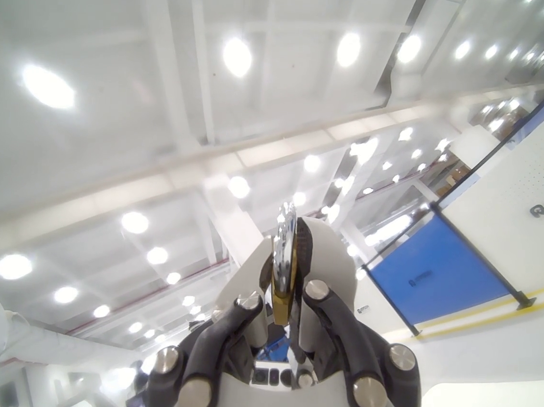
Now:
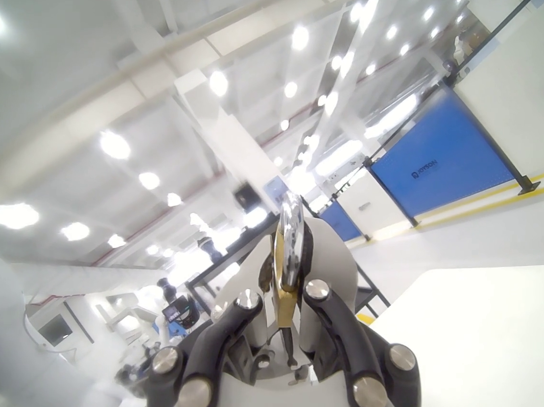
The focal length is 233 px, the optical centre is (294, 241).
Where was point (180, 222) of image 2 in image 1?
[172, 302]
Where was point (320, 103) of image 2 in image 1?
[323, 212]
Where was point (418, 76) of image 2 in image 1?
[409, 199]
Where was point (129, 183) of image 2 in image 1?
[135, 256]
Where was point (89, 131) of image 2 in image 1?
[115, 205]
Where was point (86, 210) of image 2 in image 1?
[84, 275]
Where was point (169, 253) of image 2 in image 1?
[151, 333]
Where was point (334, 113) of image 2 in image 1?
[335, 221]
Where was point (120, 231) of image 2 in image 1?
[109, 301]
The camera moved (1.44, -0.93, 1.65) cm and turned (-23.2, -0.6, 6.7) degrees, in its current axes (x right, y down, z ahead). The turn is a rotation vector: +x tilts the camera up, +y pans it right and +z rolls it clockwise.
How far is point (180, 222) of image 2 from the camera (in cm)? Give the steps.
Match in image 1: (172, 302)
Lens distortion: small
Corrected for the turn = (172, 302) rotated by (23.2, 0.6, -6.7) degrees = (181, 219)
Disparity in y = 219 - 222 = -3 px, too small to triangulate
Depth by eye: about 593.5 cm
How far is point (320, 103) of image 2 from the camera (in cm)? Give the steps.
Match in image 1: (323, 212)
Lens distortion: small
Corrected for the turn = (323, 212) rotated by (23.2, 0.6, -6.7) degrees = (320, 101)
Disparity in y = 101 - 103 = -2 px, too small to triangulate
Depth by eye: about 532.8 cm
